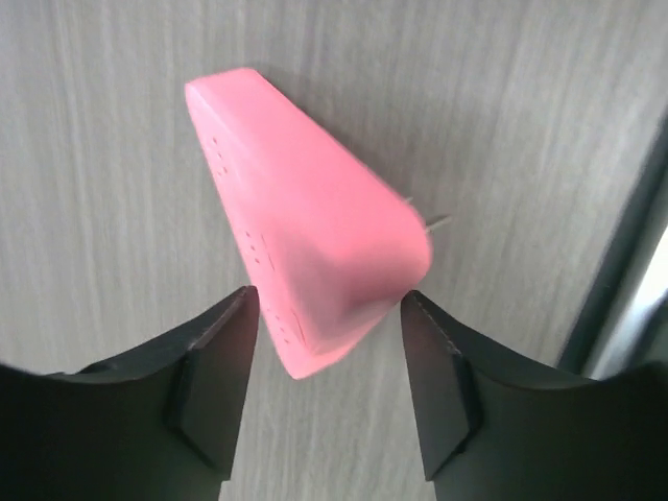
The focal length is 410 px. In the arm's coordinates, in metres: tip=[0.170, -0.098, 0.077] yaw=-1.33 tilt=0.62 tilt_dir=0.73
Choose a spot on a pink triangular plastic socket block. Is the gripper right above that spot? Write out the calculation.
Pink triangular plastic socket block: at (304, 240)
Where the gripper would land: (327, 299)
Gap right in the picture ≈ -0.005 m
Gap up in the picture ≈ 0.024 m
Picture right, in the arm's axes = (cos(yaw), sin(yaw)) = (cos(-1.33), sin(-1.33)) = (0.238, -0.971)
Picture up, in the arm's axes = (-sin(yaw), cos(yaw)) = (0.971, 0.238)
Move = gap right × picture right + gap up × picture up = -0.005 × (0.238, -0.971) + 0.024 × (0.971, 0.238) = (0.022, 0.011) m
New position = tip + move = (0.170, -0.098) + (0.022, 0.011) = (0.192, -0.087) m
Length of the move = √(0.022² + 0.011²) = 0.025 m
Lined up (within 0.02 m)? 0.025 ≥ 0.02, so no
